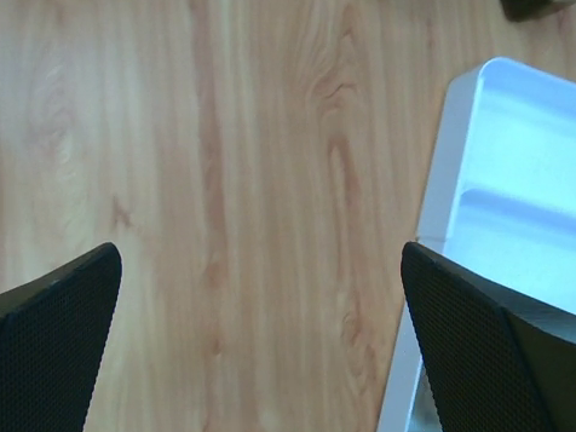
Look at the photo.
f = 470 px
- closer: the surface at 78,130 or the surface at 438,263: The surface at 438,263
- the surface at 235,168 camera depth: 32.7 cm
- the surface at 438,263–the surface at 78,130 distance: 25.9 cm
